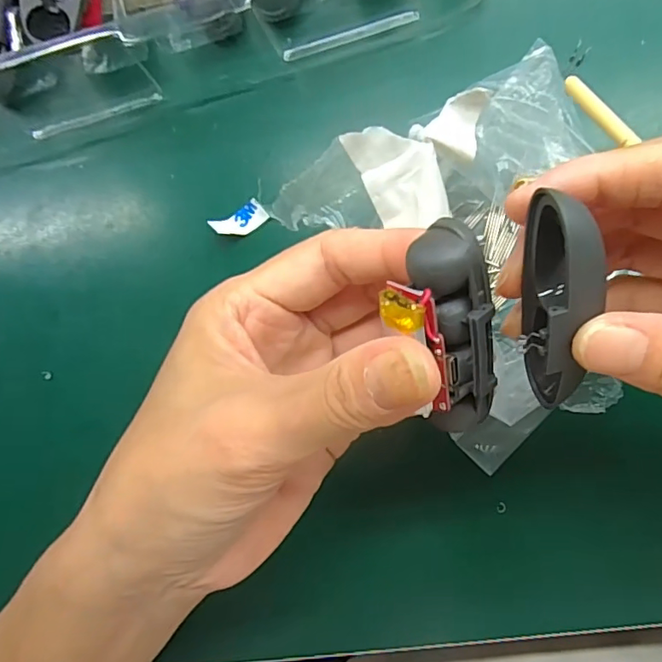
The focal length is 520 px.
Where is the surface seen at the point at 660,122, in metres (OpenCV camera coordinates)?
(0.138, -0.087, 0.199)

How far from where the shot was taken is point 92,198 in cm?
25.8

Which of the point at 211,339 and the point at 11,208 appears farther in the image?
the point at 11,208

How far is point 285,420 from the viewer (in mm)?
132

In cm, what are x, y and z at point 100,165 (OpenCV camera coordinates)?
(-10.1, -7.4, 25.8)

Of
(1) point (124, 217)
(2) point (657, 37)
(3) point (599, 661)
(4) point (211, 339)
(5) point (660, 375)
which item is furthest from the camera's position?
(3) point (599, 661)

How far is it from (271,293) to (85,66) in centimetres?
16.8

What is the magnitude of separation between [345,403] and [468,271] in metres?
0.045

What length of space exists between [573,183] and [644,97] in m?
0.125

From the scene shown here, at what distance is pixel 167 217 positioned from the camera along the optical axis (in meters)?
0.260

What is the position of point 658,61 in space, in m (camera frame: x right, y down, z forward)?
(0.137, -0.113, 0.201)

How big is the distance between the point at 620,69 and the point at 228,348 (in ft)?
0.639

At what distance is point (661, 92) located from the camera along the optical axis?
20.0cm

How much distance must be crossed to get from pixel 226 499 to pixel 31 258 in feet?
0.593

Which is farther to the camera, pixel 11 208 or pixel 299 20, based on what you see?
pixel 11 208

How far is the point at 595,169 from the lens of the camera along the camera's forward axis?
4.69 inches

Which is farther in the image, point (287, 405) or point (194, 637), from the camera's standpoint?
point (194, 637)

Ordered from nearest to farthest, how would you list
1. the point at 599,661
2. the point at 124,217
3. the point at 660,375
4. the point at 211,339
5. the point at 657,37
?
1. the point at 660,375
2. the point at 211,339
3. the point at 657,37
4. the point at 124,217
5. the point at 599,661

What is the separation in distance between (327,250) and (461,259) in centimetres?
4.8

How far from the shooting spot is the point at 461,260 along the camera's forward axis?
0.124 metres

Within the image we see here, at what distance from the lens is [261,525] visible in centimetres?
17.4

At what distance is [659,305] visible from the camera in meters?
0.154

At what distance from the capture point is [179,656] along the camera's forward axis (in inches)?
9.89
